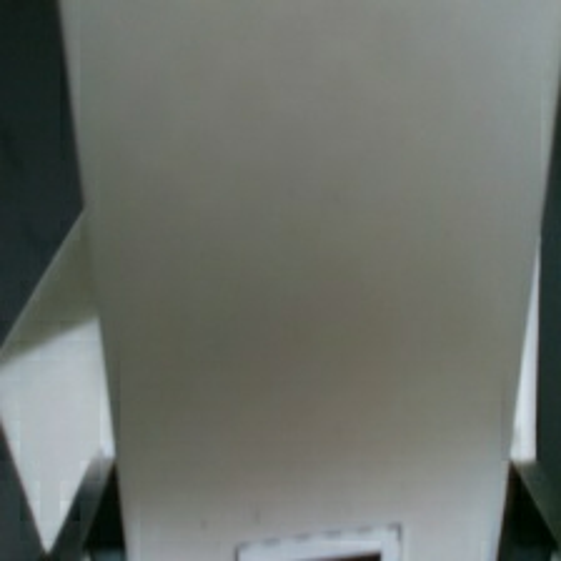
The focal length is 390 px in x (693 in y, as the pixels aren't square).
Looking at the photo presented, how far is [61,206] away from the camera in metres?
0.208

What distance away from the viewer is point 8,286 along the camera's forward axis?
213mm

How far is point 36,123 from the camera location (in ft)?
0.648

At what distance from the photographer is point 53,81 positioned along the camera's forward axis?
0.638ft

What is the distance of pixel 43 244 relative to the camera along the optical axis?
211 mm

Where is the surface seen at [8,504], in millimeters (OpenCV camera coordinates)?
(-166, 78, 238)

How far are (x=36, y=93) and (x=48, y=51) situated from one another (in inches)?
0.54

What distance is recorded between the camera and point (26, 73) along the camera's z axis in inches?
7.56

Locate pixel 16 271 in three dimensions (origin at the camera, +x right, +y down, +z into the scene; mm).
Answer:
(-143, -1, 212)

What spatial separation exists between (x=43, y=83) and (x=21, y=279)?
0.062 metres

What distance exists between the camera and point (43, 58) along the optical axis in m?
0.192

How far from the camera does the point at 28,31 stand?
7.41 inches

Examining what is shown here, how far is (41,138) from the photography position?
199 mm

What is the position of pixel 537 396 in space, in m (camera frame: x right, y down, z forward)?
(0.176, 0.047, 0.276)

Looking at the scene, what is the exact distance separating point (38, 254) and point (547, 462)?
1.125ft
